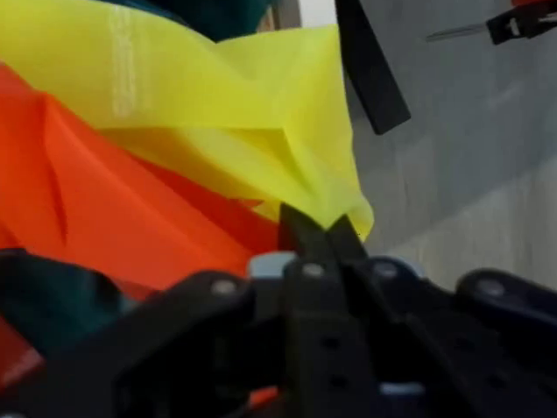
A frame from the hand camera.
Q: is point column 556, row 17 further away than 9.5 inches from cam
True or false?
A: True
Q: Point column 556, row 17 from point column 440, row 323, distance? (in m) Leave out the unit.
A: 0.487
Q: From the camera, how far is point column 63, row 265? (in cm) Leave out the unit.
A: 34.6
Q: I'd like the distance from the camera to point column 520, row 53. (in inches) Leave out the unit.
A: 52.9
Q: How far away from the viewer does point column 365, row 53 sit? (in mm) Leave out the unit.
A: 1166
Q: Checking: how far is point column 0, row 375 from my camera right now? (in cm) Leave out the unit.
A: 33.3
